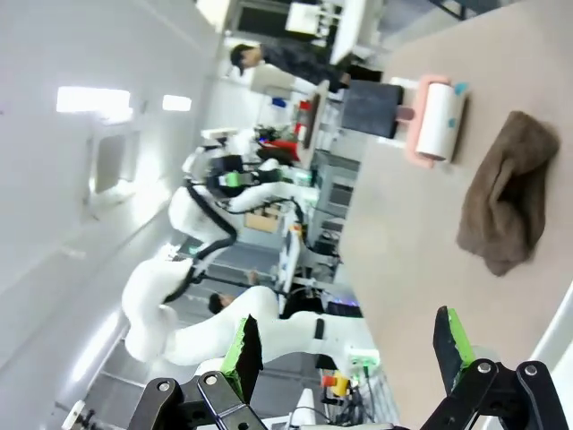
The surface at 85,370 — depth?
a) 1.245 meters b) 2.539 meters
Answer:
b
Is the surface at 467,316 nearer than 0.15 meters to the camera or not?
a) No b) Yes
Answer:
a
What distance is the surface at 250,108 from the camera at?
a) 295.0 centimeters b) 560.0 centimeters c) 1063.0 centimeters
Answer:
b
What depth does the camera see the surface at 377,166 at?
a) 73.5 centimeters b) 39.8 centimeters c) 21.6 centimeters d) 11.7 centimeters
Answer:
a
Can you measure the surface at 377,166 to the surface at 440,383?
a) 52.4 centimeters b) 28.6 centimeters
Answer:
a
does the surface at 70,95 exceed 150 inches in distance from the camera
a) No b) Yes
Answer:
a
